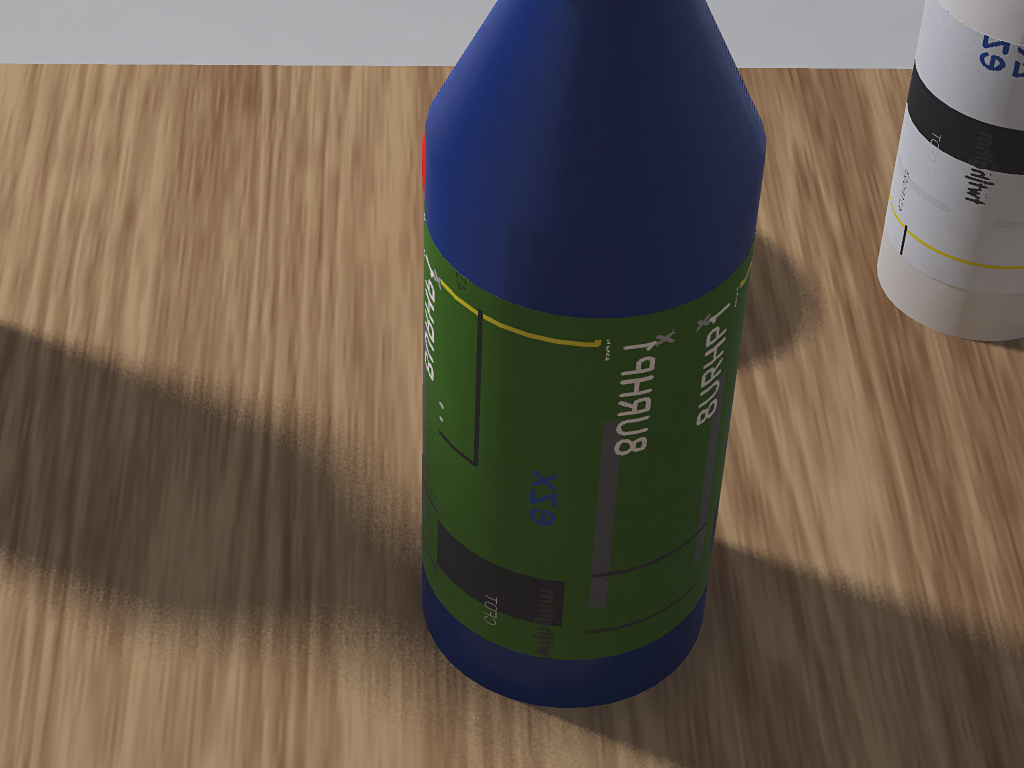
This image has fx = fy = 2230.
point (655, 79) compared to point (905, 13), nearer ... point (655, 79)
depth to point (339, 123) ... 60 cm
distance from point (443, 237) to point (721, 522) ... 13 cm
